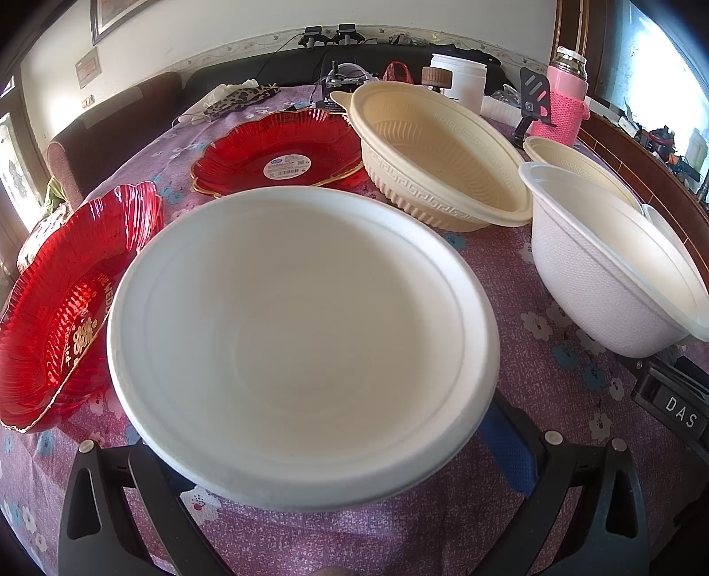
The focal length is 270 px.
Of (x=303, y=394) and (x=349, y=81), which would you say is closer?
(x=303, y=394)

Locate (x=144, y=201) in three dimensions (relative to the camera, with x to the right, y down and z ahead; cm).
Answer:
(-14.4, -6.8, 13.9)

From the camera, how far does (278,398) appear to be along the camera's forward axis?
0.08 m

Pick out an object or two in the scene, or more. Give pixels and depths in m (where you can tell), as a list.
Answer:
- large white bowl [301, 346]: 0.096 m
- white jar [459, 84]: 0.263 m
- deeper white bowl [598, 275]
- pink flask [563, 102]
- black phone stand [534, 100]: 0.230 m
- dark sofa [133, 111]

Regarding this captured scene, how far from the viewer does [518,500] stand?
3.02 inches

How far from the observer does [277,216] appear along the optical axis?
0.356 ft

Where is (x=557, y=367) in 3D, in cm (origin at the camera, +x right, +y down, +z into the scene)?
(11.0, 3.7, 11.2)

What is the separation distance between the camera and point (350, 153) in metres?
0.22

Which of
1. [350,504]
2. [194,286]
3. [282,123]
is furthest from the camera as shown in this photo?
[282,123]

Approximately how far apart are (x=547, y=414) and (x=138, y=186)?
29.5cm

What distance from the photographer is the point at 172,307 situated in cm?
8.8

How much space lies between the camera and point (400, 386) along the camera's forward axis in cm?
8.2

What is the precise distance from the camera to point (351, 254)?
10.9 centimetres

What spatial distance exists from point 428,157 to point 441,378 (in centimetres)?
20.8

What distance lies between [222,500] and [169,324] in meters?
0.07

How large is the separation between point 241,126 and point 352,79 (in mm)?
178

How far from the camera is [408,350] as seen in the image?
0.09m

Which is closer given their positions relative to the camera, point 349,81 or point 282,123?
point 282,123
